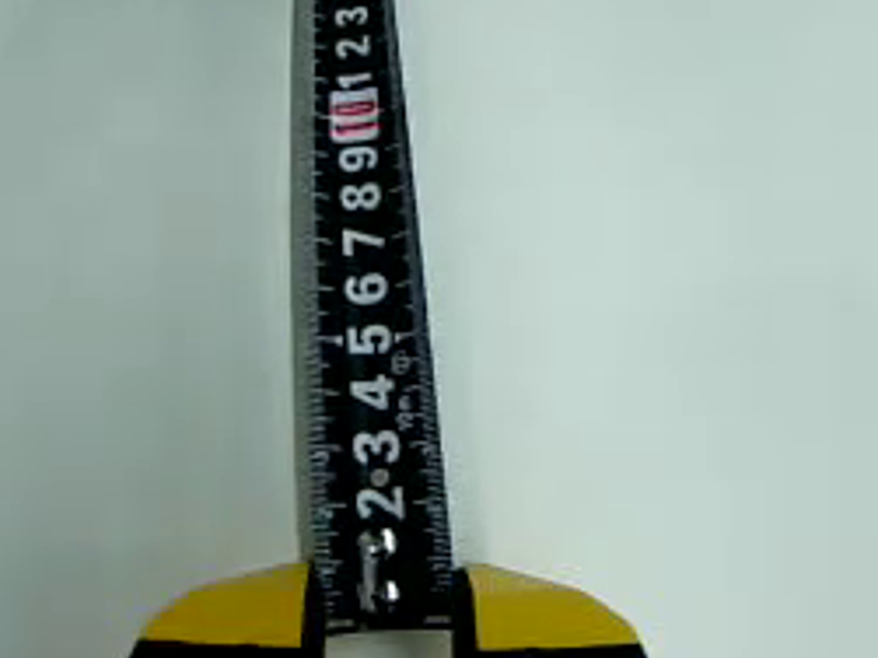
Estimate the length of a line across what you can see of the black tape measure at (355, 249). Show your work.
Real size ~ 2.2 cm
Edge pixels: (302, 255), (417, 243)
Size in the image = sqrt((417 - 302)**2 + (255 - 243)**2) = 116 px
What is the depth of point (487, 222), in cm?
16.0
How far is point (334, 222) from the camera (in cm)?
14.5
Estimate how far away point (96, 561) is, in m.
0.126
